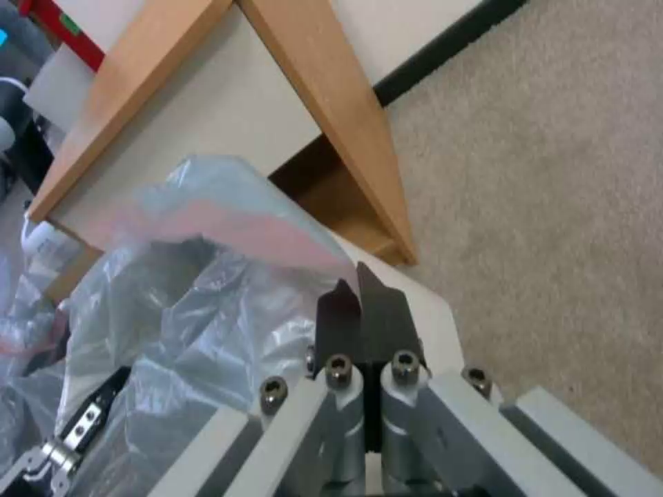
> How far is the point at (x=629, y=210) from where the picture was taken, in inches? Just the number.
18.4
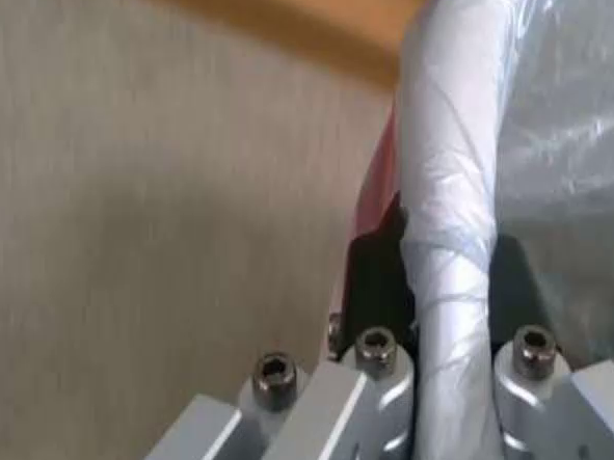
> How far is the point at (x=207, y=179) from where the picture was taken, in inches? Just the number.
17.4
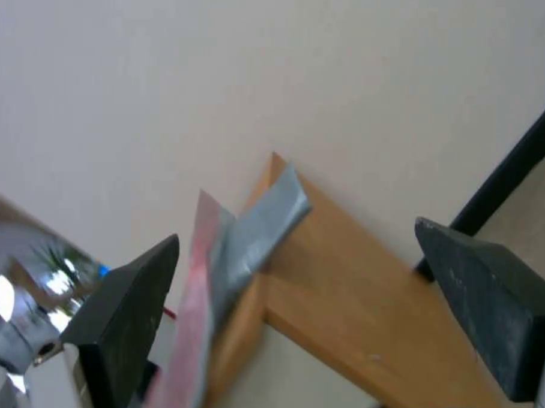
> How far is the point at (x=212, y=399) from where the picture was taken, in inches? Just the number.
12.6
